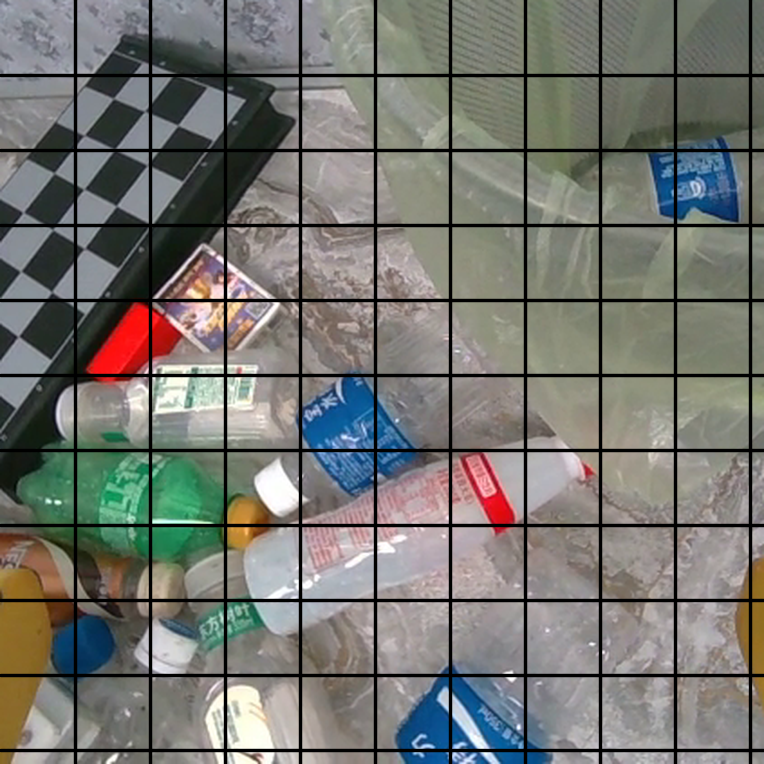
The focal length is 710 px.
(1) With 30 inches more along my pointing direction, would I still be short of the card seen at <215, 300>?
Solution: Nope.
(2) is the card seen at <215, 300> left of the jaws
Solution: Yep.
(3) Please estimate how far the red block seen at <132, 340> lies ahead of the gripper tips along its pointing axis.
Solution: 14.7 inches.
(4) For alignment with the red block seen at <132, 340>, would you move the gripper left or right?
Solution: Left.
